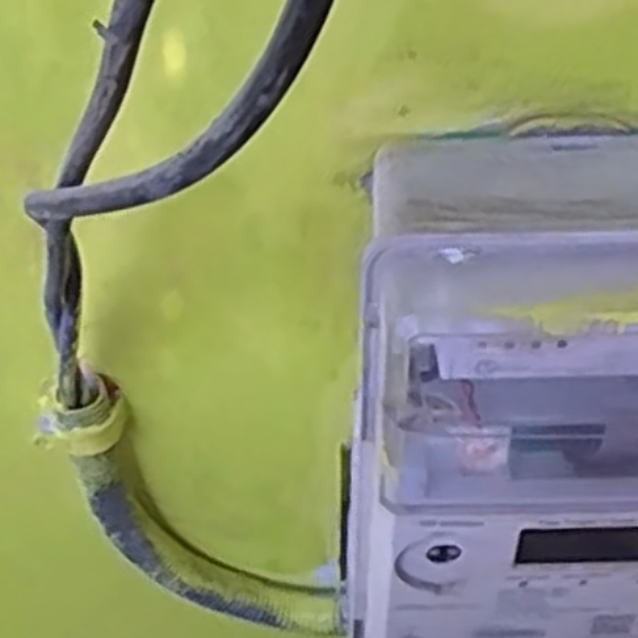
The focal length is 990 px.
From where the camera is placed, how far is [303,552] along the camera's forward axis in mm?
493

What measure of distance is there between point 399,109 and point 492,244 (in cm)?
6.7

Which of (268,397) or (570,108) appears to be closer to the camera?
(570,108)

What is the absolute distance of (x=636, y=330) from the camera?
255mm

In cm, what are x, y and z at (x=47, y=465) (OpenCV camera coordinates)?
(-12.2, 6.6, 45.6)

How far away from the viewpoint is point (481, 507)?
31.0 centimetres

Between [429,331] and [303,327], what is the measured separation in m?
0.126

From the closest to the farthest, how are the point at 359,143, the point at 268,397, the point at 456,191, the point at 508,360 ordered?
the point at 508,360 → the point at 456,191 → the point at 359,143 → the point at 268,397

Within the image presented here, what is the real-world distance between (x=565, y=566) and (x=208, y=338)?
15.5 cm

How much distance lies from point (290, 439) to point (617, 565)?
14.9 cm

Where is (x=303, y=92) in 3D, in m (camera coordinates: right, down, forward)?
(-0.005, -0.070, 0.305)

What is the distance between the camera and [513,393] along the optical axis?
302mm

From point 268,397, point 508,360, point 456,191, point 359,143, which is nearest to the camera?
point 508,360

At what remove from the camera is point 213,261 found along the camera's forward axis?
355 mm

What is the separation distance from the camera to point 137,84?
305 millimetres

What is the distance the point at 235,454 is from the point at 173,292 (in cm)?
9.9

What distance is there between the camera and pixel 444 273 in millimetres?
266

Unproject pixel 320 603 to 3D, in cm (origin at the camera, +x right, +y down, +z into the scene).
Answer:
(0.1, 14.2, 50.5)

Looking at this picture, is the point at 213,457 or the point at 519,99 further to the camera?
the point at 213,457

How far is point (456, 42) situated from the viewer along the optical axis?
298 millimetres

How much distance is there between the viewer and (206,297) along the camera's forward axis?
371 millimetres

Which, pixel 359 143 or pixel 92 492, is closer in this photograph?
pixel 359 143

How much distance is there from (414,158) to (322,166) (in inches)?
1.43
